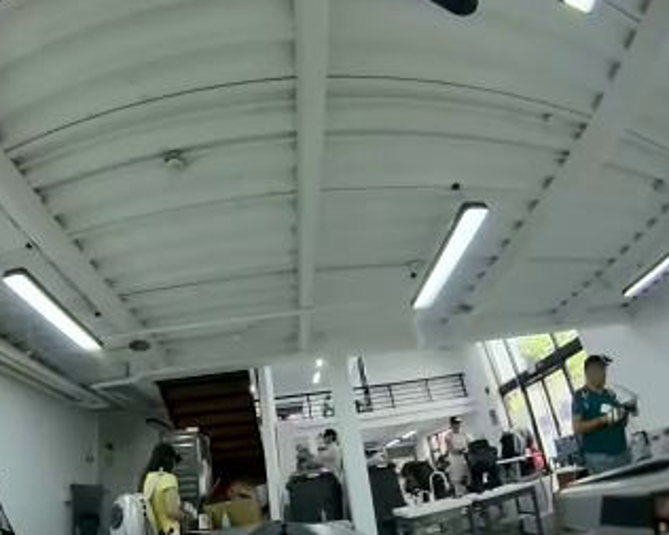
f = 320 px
[INFO] pixel of the ribbed white ceiling: (301, 81)
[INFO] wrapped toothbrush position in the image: not in this picture
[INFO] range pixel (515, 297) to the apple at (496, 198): not found
